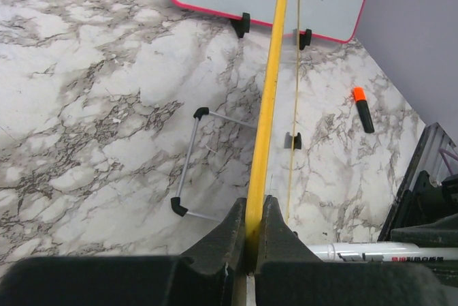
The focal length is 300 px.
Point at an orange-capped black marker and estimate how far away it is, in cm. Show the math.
Position in the image: (358, 91)
Edges: (357, 87), (369, 133)
Apparent size = sqrt((369 - 357)**2 + (133 - 87)**2) = 48 px
Actual size ~ 10.8 cm
Depth = focal length * actual size / apparent size = 300 * 10.8 / 48 = 67.5 cm
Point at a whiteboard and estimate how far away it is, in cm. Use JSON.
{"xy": [330, 16], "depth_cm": 60.4}
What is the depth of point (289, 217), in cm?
43.3
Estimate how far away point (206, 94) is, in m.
0.43
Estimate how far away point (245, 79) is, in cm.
48.9
